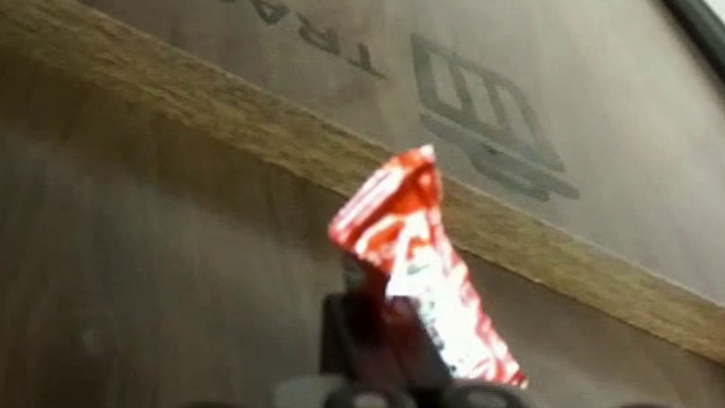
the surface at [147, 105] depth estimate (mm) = 253
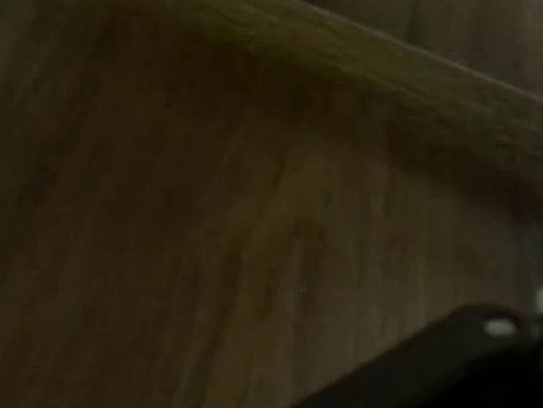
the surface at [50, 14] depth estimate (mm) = 179
